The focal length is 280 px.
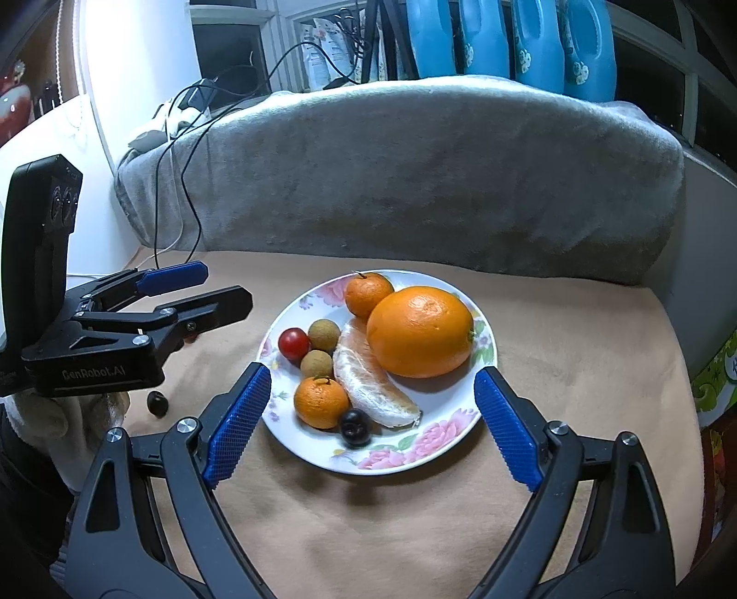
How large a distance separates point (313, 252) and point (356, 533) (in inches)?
11.85

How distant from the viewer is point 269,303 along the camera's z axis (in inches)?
11.61

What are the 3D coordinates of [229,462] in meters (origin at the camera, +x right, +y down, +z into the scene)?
(-0.043, 0.053, 0.067)

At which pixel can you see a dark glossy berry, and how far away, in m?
[355,427], 0.156 m

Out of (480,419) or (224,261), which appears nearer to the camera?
(480,419)

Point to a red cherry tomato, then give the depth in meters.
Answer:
(293, 343), 0.208 meters

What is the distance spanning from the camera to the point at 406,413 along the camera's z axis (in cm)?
16.9

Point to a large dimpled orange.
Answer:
(420,331)

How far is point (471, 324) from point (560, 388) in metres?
0.098

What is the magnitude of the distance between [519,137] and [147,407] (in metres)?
0.428

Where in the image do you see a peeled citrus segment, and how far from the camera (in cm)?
(368, 382), 18.5 cm

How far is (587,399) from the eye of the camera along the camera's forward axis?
16.1 centimetres

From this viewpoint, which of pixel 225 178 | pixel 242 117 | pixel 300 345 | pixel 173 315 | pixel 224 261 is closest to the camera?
pixel 173 315

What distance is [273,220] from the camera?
0.325m

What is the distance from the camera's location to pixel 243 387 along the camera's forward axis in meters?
0.092

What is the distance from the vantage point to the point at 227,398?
0.275 feet

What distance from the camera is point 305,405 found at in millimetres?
167

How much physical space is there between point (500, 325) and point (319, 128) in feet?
0.799

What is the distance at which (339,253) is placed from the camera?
13.21 inches

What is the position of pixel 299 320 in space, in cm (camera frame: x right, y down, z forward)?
(-6.2, 2.5, 24.1)

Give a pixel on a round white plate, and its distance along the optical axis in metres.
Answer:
[415,453], 0.141 metres

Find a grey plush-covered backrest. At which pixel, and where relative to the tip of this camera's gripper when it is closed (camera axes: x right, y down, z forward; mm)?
[415, 176], offset (40, -140, 111)
